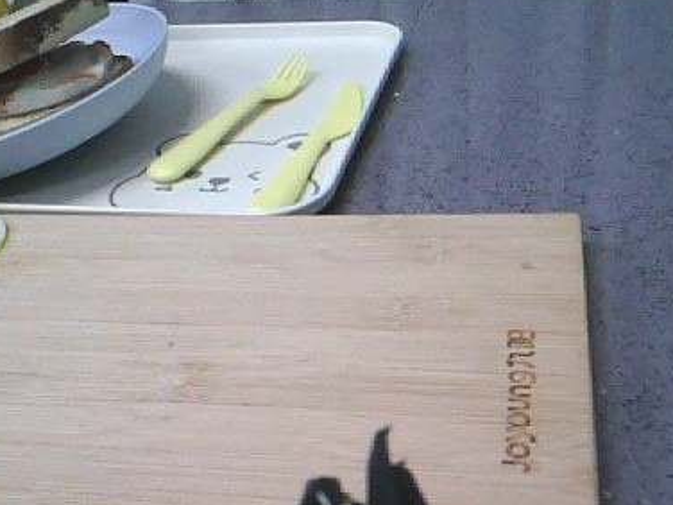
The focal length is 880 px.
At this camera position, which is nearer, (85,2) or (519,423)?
(519,423)

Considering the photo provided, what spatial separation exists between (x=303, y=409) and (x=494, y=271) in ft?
0.35

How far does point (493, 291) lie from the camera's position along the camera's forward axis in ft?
1.14

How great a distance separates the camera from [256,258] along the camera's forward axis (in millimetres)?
388

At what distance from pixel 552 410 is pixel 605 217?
0.511ft

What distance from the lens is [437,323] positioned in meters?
0.34

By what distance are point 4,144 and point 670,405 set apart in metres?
0.34

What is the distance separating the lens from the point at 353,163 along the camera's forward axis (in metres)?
0.49

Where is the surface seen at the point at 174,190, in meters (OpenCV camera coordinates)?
(-0.087, -0.033, 0.480)

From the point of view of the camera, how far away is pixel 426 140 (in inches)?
19.88

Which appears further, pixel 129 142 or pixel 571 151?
pixel 129 142

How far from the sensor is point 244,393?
314 millimetres

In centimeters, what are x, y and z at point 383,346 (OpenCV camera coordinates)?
(1.8, 3.5, 32.8)

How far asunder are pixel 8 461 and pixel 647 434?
21.8 centimetres

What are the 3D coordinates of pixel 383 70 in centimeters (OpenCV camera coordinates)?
(3.0, -11.3, 55.9)

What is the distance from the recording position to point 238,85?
596mm

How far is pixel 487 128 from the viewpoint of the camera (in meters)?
0.51

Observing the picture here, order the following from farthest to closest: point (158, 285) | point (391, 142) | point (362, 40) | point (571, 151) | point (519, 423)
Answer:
point (362, 40) → point (391, 142) → point (571, 151) → point (158, 285) → point (519, 423)

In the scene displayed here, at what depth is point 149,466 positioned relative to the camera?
289mm

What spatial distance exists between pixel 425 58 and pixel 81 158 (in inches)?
9.44

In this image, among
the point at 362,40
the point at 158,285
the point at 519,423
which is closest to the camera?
the point at 519,423

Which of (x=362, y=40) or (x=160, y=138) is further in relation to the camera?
(x=362, y=40)

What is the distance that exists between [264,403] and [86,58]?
26.4 centimetres
